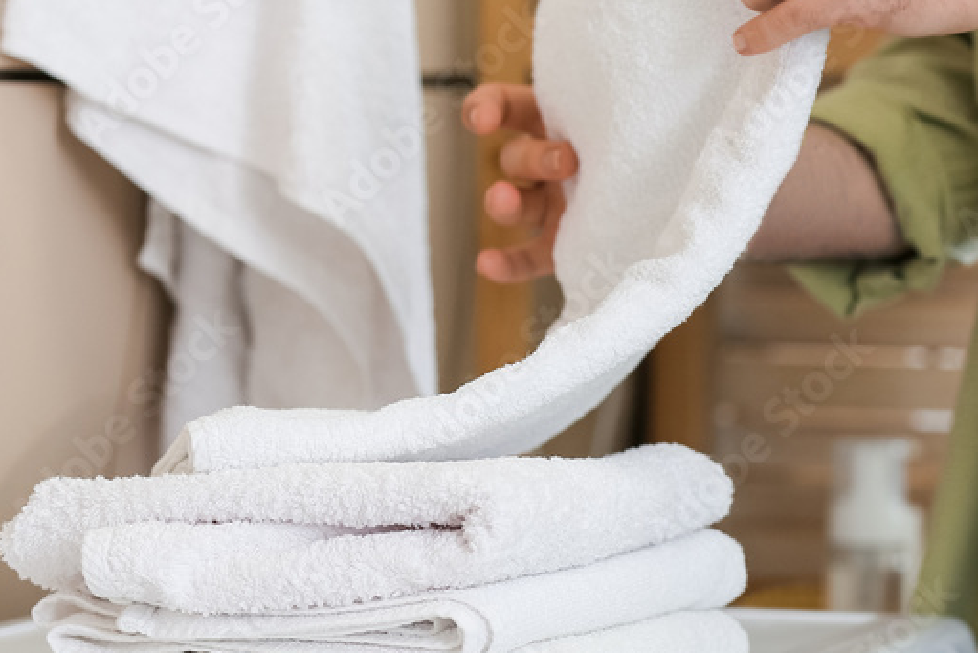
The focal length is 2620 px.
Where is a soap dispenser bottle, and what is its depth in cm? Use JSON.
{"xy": [873, 527], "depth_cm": 155.2}
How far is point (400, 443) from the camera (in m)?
0.85
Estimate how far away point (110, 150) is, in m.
1.02
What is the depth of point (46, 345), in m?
1.03
